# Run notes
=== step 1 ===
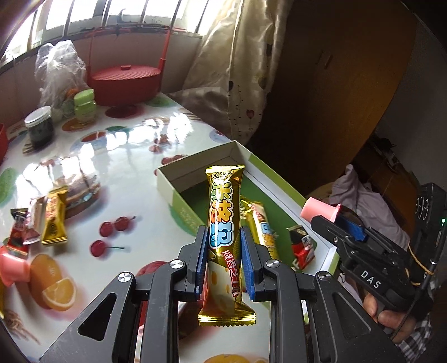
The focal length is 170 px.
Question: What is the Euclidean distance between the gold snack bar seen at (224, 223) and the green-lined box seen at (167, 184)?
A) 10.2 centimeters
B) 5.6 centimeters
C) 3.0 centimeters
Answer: A

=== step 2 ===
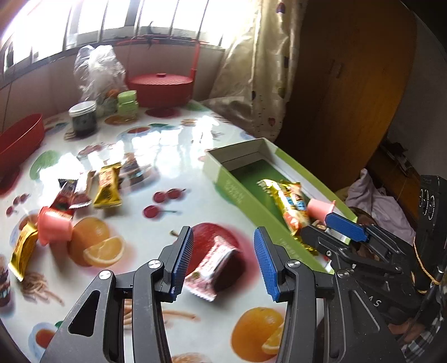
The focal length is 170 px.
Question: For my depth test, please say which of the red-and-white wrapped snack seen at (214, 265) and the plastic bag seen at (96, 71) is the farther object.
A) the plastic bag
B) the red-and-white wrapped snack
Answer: A

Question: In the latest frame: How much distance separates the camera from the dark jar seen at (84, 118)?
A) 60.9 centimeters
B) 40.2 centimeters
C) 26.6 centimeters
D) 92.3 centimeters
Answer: C

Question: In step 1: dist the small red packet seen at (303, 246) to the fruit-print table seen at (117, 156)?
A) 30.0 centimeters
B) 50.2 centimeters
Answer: A

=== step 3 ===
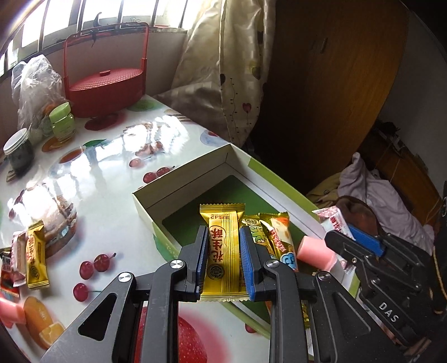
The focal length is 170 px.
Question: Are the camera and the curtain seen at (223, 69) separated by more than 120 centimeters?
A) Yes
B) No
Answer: B

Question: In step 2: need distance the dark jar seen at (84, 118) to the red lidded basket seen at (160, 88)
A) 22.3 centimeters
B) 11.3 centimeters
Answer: A

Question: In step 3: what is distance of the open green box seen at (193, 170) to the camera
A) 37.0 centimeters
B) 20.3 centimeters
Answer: B

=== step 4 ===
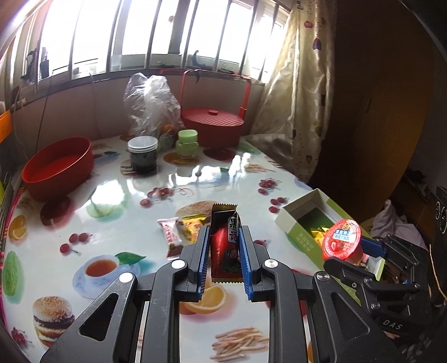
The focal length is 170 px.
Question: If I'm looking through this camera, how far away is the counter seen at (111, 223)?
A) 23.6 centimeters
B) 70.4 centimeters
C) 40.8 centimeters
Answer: A

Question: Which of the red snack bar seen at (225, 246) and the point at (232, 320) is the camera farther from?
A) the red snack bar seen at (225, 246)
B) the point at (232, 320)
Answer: B

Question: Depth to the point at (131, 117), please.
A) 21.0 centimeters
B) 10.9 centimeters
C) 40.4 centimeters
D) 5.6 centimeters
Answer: C

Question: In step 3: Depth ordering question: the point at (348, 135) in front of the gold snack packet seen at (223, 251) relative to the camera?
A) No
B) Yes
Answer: A

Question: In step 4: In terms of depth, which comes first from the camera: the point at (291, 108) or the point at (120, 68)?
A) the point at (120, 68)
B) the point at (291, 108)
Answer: A

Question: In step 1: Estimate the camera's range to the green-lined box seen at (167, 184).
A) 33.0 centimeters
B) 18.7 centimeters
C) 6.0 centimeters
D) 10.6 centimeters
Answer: B

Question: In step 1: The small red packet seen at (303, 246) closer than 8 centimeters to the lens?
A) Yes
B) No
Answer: B

